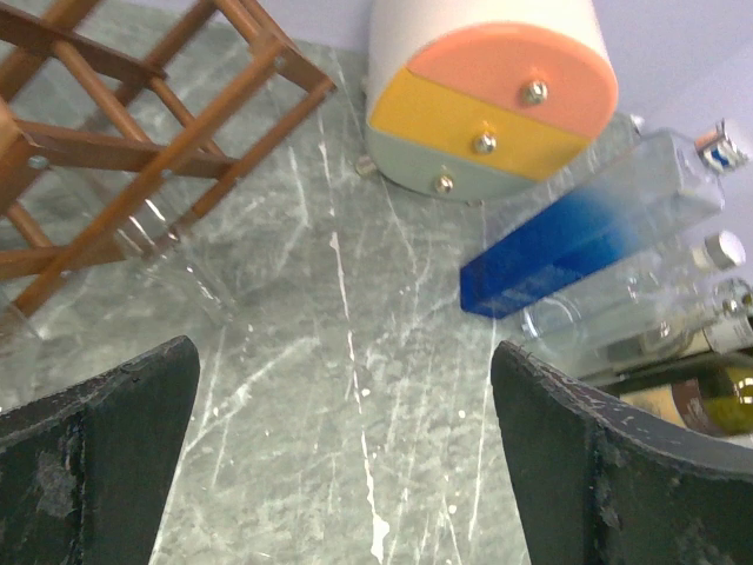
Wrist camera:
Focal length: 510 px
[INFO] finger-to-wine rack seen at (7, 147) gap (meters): 0.19
